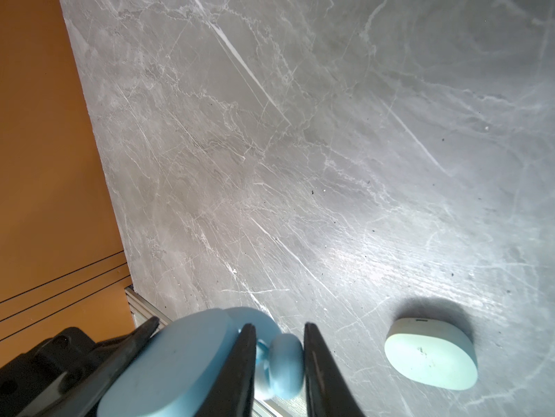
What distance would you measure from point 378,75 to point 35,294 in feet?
2.430

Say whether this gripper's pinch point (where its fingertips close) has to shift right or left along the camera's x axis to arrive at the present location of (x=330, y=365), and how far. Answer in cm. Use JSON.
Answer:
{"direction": "right", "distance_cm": 1.6}

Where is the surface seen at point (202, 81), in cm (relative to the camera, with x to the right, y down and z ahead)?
(-8.7, -13.7, 26.5)

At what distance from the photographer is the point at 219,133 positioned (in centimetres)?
27.2

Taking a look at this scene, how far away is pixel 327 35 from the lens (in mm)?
175

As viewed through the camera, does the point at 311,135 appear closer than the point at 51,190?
Yes

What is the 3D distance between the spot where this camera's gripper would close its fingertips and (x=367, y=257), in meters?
0.137

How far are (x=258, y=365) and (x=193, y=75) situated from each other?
28.5 centimetres

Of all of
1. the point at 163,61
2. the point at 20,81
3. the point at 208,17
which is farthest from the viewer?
the point at 20,81

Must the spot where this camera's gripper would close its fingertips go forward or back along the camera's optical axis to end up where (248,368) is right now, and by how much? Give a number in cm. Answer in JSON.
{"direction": "back", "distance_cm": 2.0}

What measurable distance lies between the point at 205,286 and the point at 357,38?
1.212 feet

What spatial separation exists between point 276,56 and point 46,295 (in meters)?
0.681

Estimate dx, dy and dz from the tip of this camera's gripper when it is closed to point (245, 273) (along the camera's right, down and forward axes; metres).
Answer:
(-0.043, 0.033, 0.222)

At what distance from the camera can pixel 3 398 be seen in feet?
0.382

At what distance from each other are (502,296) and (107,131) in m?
0.596

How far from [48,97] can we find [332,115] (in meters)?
0.609

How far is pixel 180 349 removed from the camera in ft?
0.285

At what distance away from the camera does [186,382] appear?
73mm

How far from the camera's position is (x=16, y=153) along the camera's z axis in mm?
454

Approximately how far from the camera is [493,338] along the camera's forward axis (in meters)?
0.168

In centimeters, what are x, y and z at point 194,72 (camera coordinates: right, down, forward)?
(-9.7, -14.8, 26.9)

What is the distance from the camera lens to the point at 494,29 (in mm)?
125

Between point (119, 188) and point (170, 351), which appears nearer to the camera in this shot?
point (170, 351)

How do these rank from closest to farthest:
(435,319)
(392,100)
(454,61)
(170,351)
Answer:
(170,351) < (454,61) < (392,100) < (435,319)

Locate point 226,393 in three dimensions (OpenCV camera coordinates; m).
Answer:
(-0.013, 0.045, 0.063)

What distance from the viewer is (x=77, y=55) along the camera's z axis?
43.9 centimetres

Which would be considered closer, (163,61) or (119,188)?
(163,61)
